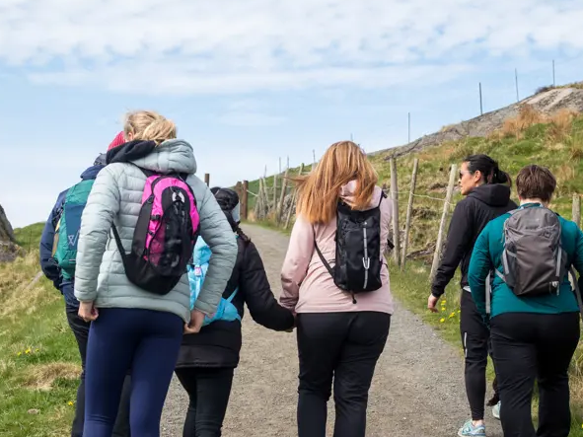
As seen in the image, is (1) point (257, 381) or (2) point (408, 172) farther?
(2) point (408, 172)

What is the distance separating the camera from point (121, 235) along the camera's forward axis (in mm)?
4172

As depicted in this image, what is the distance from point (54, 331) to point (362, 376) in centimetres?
843

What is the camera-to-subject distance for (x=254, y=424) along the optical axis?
24.9 feet

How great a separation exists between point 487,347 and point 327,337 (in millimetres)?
1990

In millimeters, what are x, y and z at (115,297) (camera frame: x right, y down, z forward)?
(-787, 354, 4095)

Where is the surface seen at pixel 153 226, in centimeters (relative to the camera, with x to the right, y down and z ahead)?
(-63, 4, 416)

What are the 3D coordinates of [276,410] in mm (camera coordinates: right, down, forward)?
(-131, 1699, 8042)

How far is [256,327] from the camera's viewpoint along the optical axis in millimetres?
12392

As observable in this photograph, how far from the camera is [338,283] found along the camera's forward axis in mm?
5071

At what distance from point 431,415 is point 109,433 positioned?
405cm

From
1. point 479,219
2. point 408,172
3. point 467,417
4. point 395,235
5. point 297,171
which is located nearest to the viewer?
point 479,219

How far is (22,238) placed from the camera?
118 ft

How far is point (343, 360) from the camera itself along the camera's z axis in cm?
521

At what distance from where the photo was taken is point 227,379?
5106 mm

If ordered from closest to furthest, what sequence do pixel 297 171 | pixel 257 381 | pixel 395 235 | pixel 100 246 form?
1. pixel 100 246
2. pixel 257 381
3. pixel 395 235
4. pixel 297 171

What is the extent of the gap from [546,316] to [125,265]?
2.64 m

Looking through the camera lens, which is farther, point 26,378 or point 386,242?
point 26,378

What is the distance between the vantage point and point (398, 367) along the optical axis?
9.62 m

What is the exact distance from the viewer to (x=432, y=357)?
32.8ft

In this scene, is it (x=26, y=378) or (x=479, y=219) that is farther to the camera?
(x=26, y=378)

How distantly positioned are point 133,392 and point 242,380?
521 cm

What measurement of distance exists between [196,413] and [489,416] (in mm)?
3349
